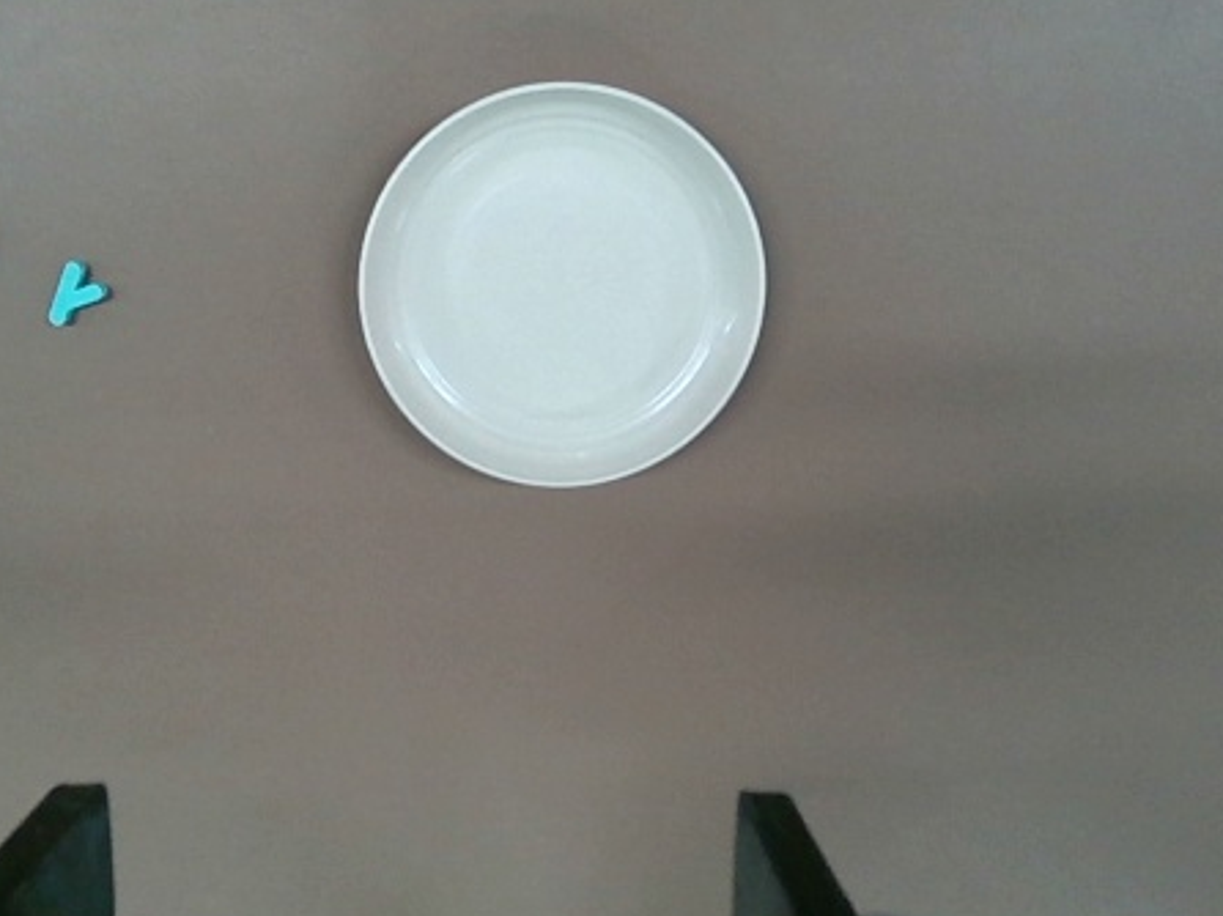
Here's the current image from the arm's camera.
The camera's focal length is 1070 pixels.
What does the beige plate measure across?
7.9 in
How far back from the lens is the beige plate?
21.2 in
